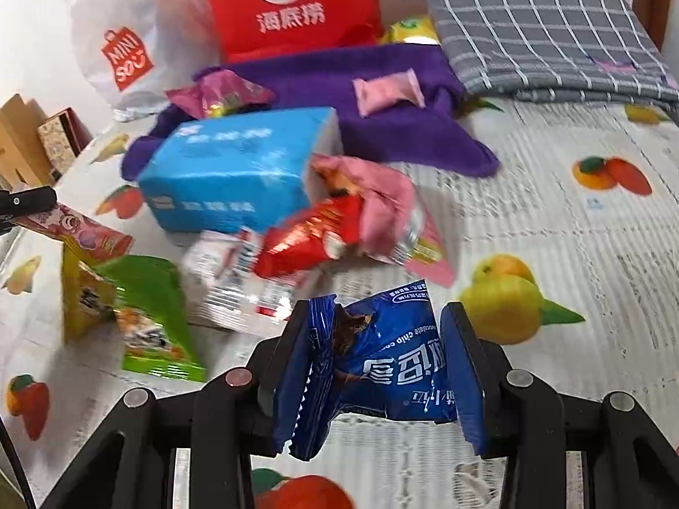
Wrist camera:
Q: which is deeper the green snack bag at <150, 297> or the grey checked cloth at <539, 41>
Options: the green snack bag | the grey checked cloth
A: the grey checked cloth
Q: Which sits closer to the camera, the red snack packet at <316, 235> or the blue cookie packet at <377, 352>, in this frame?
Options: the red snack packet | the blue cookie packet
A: the blue cookie packet
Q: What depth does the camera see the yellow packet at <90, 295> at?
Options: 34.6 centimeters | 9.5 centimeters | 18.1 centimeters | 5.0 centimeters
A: 18.1 centimeters
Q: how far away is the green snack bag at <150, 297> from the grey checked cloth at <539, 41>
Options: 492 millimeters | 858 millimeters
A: 492 millimeters
